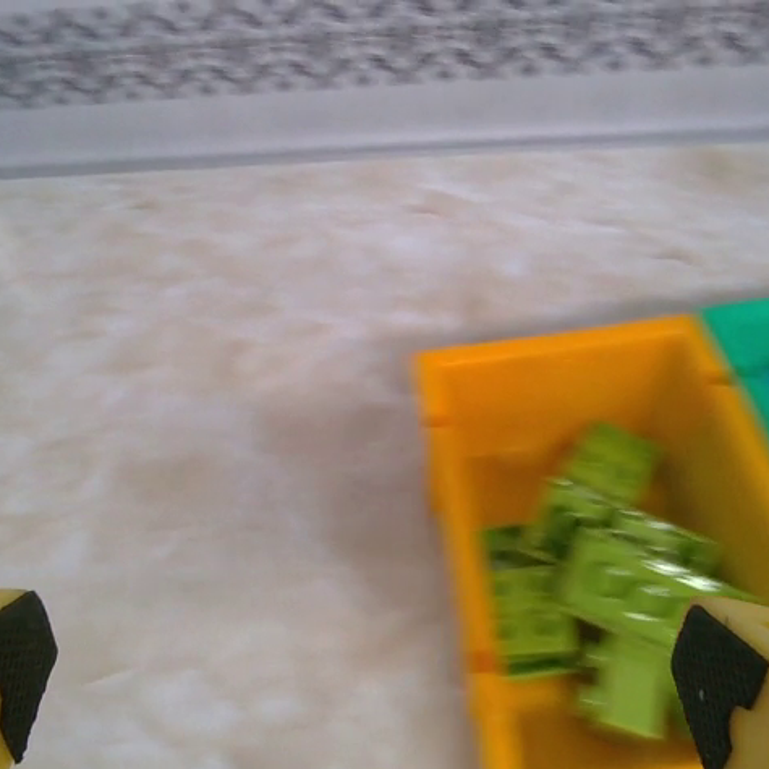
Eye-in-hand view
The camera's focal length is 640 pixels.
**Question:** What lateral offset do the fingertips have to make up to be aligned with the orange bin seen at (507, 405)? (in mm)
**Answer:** 66 millimeters to the right

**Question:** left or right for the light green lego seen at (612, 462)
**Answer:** right

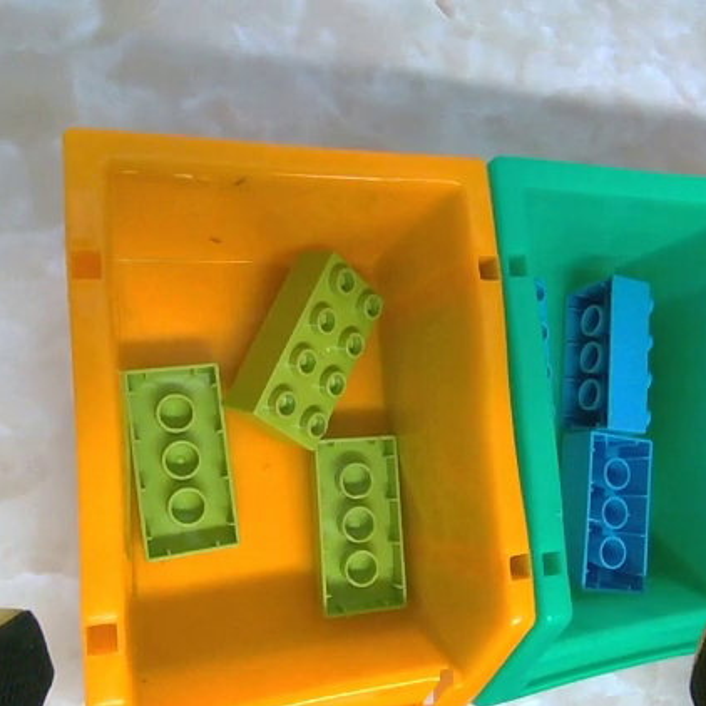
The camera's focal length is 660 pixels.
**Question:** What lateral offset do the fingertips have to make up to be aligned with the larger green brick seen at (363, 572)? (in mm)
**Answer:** 1 millimeter to the left

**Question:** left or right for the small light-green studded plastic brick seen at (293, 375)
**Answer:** left

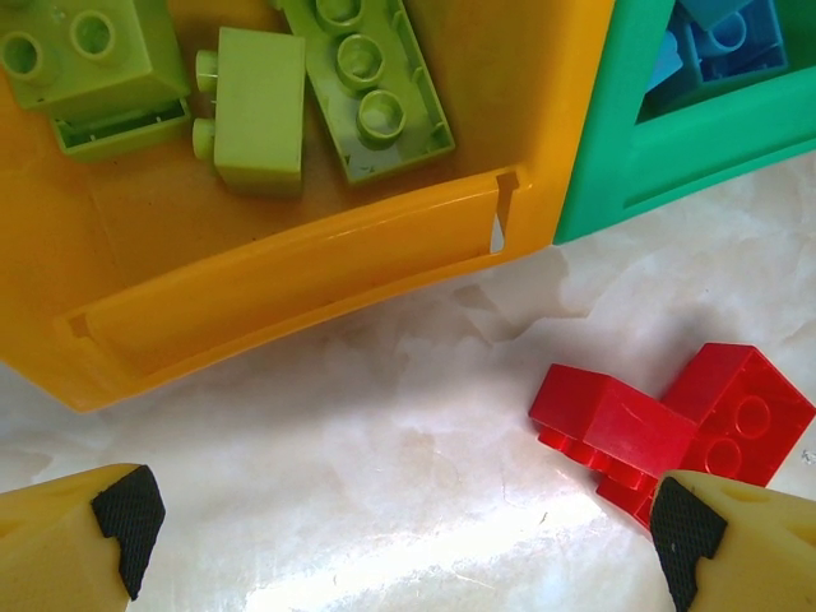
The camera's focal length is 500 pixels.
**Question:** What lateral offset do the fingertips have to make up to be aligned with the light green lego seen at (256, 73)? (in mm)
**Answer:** 34 millimeters to the left

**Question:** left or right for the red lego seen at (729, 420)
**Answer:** right

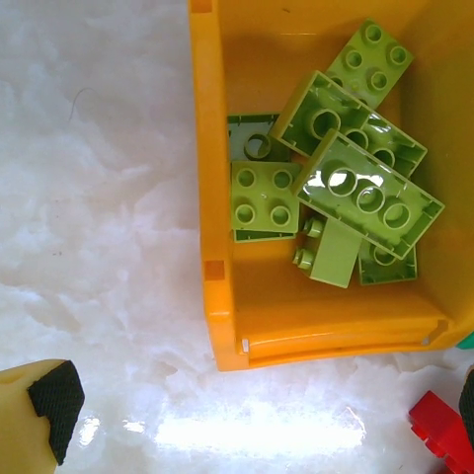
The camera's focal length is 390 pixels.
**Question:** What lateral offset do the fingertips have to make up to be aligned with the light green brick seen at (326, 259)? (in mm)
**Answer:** 27 millimeters to the right

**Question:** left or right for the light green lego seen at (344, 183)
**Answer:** right

